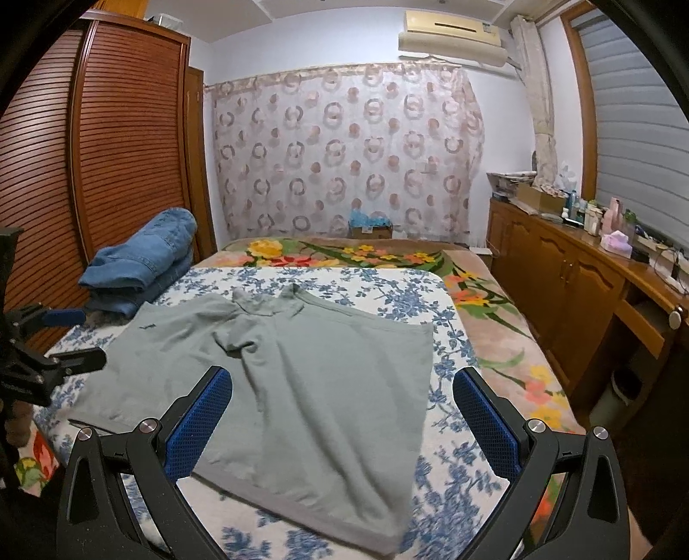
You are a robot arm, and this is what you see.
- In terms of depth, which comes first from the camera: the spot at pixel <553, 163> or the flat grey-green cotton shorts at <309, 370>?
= flat grey-green cotton shorts at <309, 370>
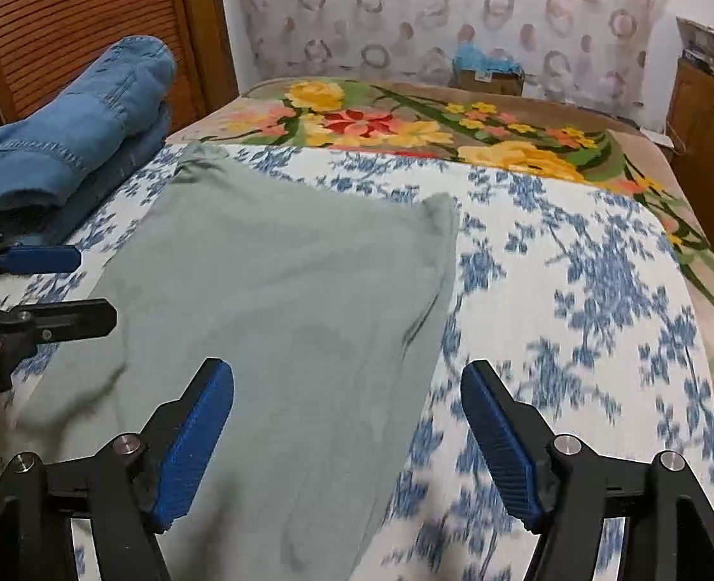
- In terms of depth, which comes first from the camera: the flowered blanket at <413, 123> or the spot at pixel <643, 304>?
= spot at pixel <643, 304>
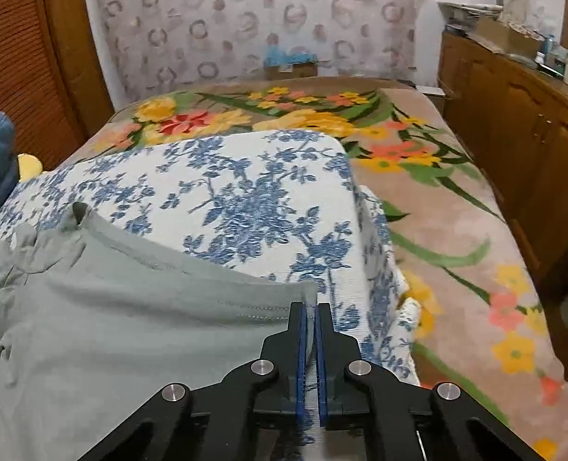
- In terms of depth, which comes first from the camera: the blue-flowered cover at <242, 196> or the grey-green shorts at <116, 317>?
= grey-green shorts
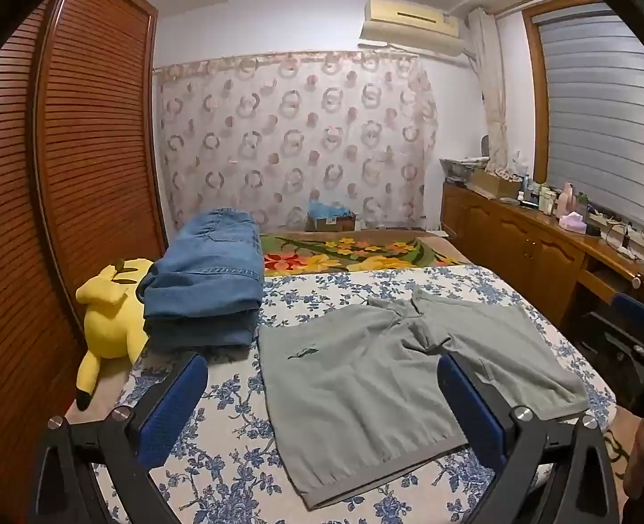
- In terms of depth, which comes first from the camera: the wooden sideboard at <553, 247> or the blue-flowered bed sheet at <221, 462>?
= blue-flowered bed sheet
